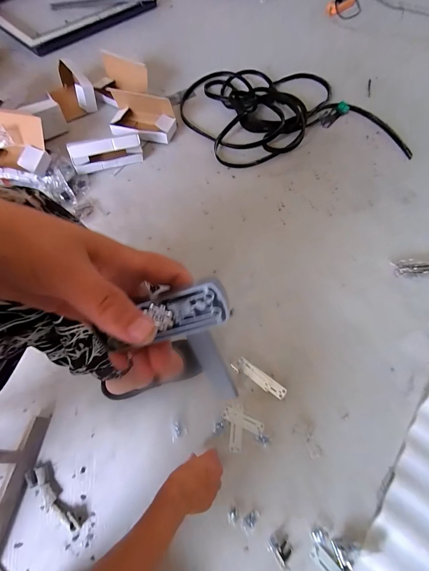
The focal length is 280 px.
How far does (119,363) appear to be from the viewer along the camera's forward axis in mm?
210

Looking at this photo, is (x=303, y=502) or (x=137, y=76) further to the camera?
(x=137, y=76)

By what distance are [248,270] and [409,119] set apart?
0.98 meters

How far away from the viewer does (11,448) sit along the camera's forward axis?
0.57 metres

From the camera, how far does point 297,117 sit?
102.9 centimetres

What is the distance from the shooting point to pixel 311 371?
65.8cm

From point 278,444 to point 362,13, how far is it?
2.09 meters

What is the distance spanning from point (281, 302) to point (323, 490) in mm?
411

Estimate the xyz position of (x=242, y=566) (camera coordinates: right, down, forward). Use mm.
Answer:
(52, 527, 515)

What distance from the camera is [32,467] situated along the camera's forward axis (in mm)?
566

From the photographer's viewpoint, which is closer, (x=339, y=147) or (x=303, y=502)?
(x=303, y=502)

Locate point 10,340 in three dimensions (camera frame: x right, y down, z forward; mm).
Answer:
(-207, 56, 278)

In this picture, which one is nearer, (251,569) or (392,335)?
(251,569)

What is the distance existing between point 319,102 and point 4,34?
61.36 inches

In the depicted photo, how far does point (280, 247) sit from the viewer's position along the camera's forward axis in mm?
801

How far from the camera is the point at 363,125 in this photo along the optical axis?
3.449ft

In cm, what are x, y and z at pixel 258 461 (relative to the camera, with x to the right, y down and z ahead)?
(9.4, 37.2, 58.2)

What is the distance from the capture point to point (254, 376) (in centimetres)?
65.6

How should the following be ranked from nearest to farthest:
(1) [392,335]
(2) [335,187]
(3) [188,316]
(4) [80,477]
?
(3) [188,316] → (4) [80,477] → (1) [392,335] → (2) [335,187]

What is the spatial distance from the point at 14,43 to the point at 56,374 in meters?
1.64

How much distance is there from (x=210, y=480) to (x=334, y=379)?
0.35m

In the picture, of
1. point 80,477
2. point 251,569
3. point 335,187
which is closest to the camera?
point 251,569

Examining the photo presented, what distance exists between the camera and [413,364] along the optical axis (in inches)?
26.20
